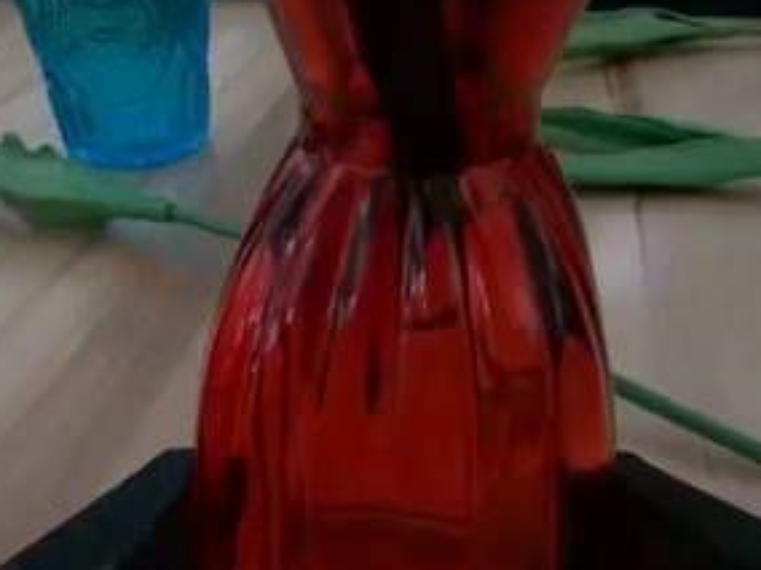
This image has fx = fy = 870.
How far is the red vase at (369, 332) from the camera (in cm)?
10.0
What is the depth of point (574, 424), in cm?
9.5
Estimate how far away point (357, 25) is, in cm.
8.5
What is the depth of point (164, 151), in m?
0.309
